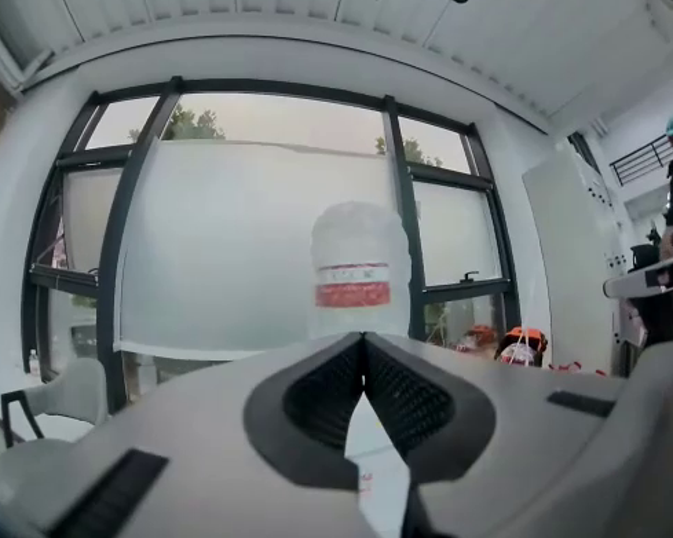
Point (545, 179) sits 36.1 inches from the camera.
From the bottle at (357, 270) to point (460, 123) it is 80.0 inches.
The bottle at (357, 270) appears at a camera distance of 18.9 inches.
The distance of point (354, 216) from point (249, 191) is about 34.1 inches.
Relative to point (249, 191), point (460, 123) is further back by 14.8 inches.
From the lens, point (398, 209) is about 47.4 inches away.
Point (540, 308) sits 41.2 inches from the camera.
